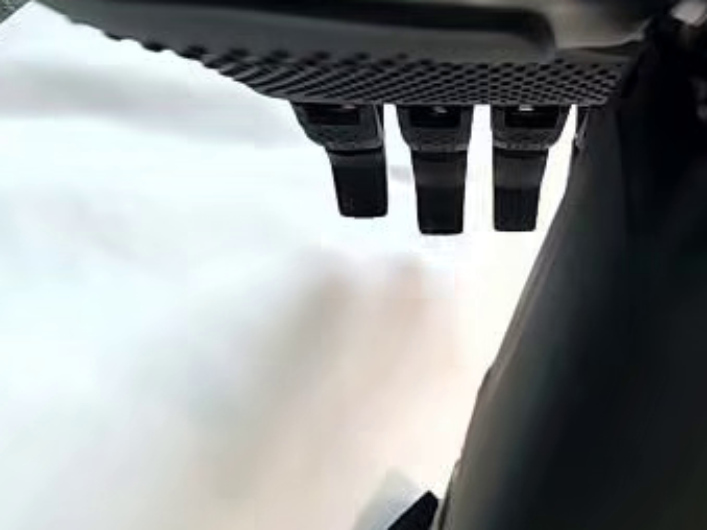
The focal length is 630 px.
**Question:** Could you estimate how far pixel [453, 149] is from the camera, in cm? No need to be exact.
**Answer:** 16 centimetres

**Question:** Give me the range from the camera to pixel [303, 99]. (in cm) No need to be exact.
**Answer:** 10 centimetres

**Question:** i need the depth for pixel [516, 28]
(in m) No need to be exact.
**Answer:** 0.06 metres

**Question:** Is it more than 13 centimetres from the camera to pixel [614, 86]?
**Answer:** no

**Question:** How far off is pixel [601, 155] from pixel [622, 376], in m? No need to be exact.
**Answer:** 0.02 metres

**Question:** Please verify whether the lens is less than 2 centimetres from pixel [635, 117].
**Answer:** no

